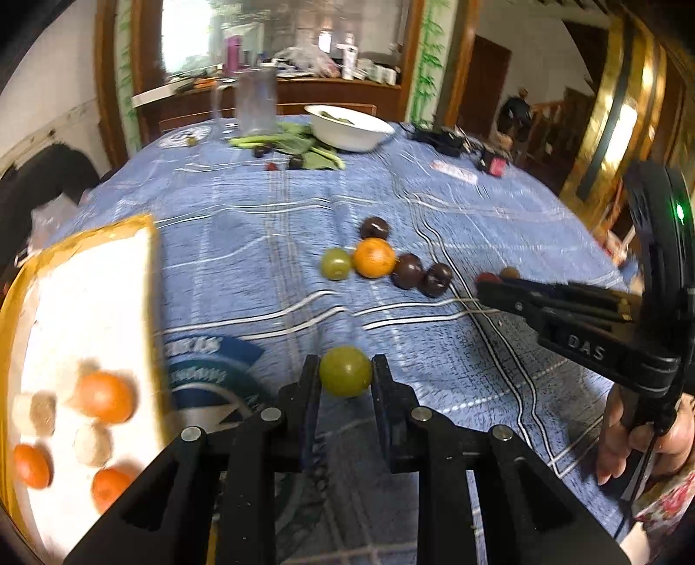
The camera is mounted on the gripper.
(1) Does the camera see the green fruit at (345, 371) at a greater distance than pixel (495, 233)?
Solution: no
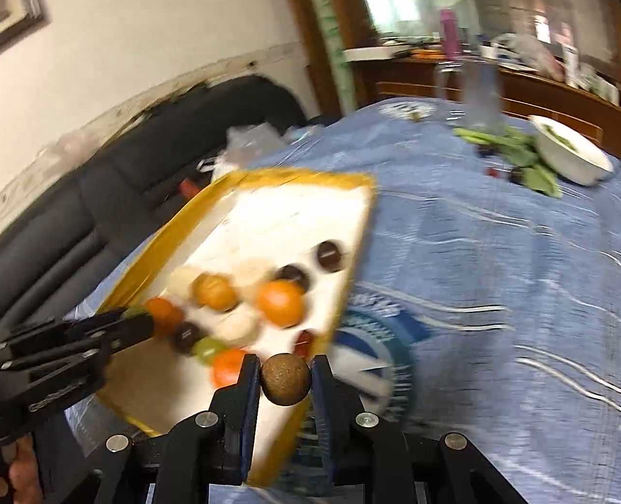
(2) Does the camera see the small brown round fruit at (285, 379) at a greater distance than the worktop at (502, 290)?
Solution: no
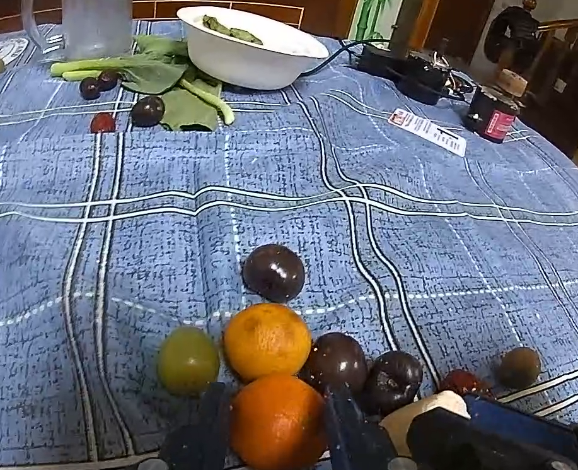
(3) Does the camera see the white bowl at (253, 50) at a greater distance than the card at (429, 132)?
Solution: no
